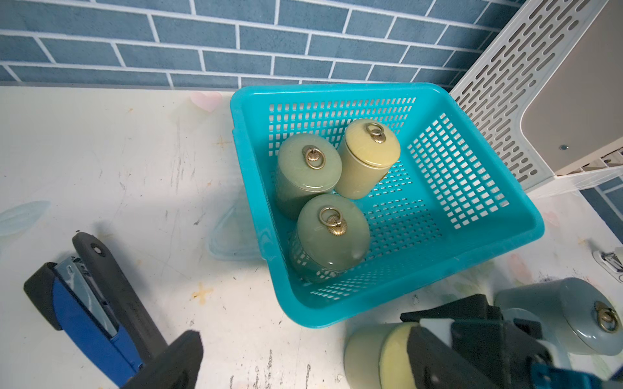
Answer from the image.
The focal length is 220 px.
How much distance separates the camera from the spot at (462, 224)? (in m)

0.35 metres, roughly.

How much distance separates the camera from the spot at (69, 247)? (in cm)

25 centimetres.

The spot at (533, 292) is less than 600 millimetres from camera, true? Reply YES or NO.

YES.

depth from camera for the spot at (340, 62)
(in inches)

Roughly 18 inches from the viewpoint.

